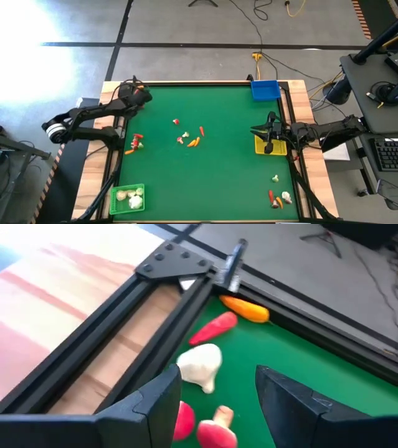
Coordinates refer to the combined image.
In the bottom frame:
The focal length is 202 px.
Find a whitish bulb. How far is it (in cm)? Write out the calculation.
Position in the image: (200, 365)
Endpoints: (176, 359), (218, 370)
Apparent size = √((218 − 176)² + (370 − 359)²) = 43 px
Real size ≈ 3.5 cm
Depth = focal length × real size / apparent size = 202 × 3.5 / 43 = 16.4 cm
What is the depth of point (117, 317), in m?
0.176
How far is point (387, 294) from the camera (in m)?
1.701
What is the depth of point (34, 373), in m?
0.141
